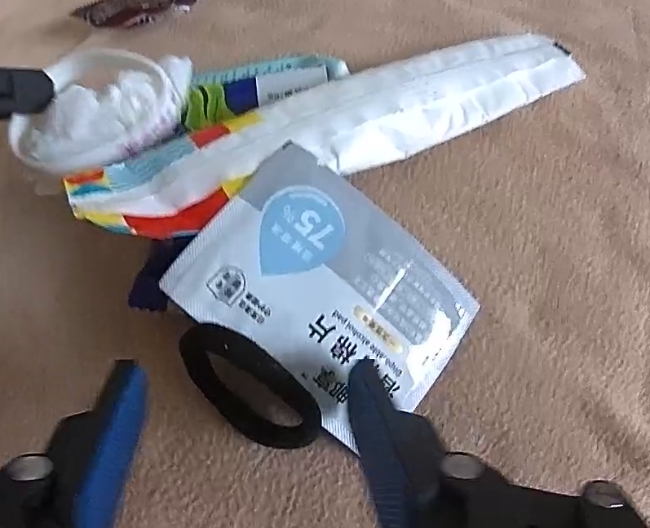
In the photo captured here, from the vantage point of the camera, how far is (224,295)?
132 mm

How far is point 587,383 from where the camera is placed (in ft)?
0.446

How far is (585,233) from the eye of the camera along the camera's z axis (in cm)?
16.1

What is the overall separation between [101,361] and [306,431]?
7.1 cm

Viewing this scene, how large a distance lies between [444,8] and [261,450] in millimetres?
213

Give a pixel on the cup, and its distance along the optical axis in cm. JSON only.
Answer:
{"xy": [101, 107], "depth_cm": 15.4}

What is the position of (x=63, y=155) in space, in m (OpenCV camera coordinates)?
(-0.086, -0.036, 0.148)

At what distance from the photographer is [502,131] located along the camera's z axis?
0.600 ft

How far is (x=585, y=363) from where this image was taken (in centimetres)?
13.9

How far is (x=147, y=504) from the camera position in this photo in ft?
0.415

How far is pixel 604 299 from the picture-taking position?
149 millimetres

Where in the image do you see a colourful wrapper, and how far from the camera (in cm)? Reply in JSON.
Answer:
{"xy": [158, 188], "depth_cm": 13.9}

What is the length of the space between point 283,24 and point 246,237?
0.140 meters

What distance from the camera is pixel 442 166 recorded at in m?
0.177

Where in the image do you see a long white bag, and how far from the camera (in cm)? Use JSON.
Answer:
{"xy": [444, 100], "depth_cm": 16.6}

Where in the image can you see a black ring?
(247,394)

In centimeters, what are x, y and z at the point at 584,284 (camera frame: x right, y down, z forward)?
(8.7, 0.7, 15.2)

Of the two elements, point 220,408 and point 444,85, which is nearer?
point 220,408

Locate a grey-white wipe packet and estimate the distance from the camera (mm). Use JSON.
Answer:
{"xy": [322, 271], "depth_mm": 137}

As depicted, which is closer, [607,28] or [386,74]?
[386,74]

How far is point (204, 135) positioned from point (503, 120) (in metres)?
0.117

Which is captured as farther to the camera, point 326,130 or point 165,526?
point 326,130
